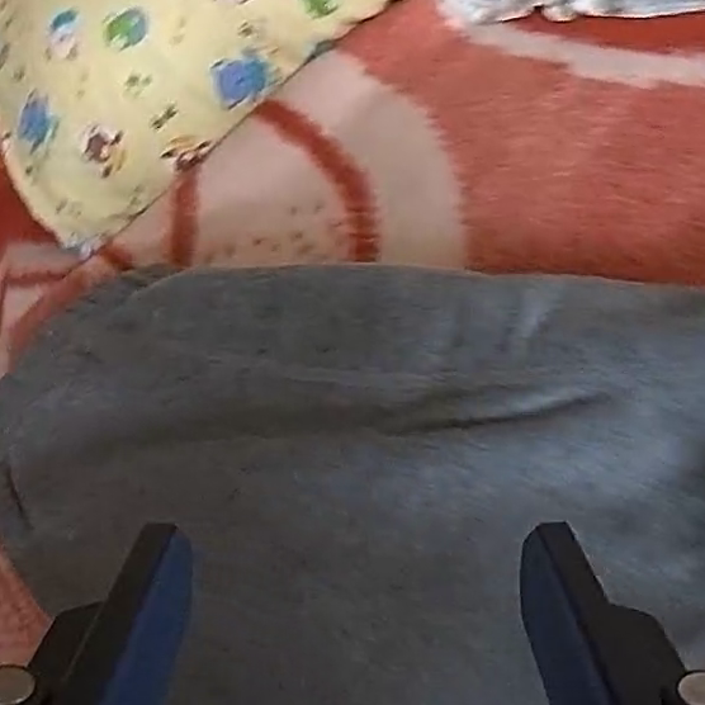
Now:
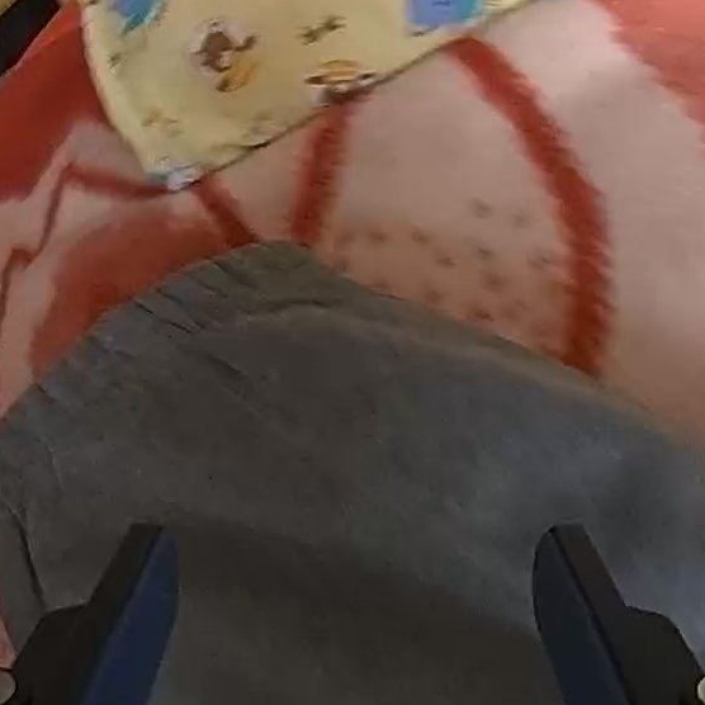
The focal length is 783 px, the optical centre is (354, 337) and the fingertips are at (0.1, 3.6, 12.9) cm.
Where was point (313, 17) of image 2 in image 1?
[157, 109]
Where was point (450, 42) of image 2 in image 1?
[255, 108]
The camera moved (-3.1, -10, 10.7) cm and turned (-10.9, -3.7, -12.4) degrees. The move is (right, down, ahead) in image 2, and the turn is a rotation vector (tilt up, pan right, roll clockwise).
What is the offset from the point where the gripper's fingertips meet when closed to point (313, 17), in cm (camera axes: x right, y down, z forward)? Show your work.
Same point in image 1: (157, 109)
Lens distortion: noticeable, but triangulation still works here
Corrected for the turn = (157, 109) rotated by (10.9, 3.7, 12.4) degrees = (270, -95)
Disparity in y = -95 - 17 = -112 px
Pixels from centre = -95 - 337 = -432 px
Depth = (focal length * move down - pixels from centre * move ahead) / disparity = (783 * (-10) - (-432) * 10.7) / (-112) = (-7830 - (-4622.4)) / (-112) = -3207.6 / (-112) = 28.6 cm
Right of the camera ≈ -1.6 cm
Down from the camera ≈ -12.5 cm
From the fingertips = (right, down, depth) - fingertips = (-1.6, -12.5, 28.6) - (0.1, 3.6, 12.9) = (-1.7, -16.1, 15.7) cm
Between the fingers? no
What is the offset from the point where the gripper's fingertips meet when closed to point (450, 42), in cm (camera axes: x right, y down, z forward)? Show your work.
Same point in image 1: (255, 108)
Lens distortion: noticeable, but triangulation still works here
Corrected for the turn = (255, 108) rotated by (10.9, 3.7, 12.4) degrees = (372, -75)
Disparity in y = -75 - 42 = -117 px
Pixels from centre = -75 - 337 = -412 px
Depth = (focal length * move down - pixels from centre * move ahead) / disparity = (783 * (-10) - (-412) * 10.7) / (-117) = (-7830 - (-4408.4)) / (-117) = -3421.6 / (-117) = 29.2 cm
Right of the camera ≈ 3.8 cm
Down from the camera ≈ -11.7 cm
From the fingertips = (right, down, depth) - fingertips = (3.8, -11.7, 29.2) - (0.1, 3.6, 12.9) = (3.7, -15.3, 16.3) cm
Between the fingers? no
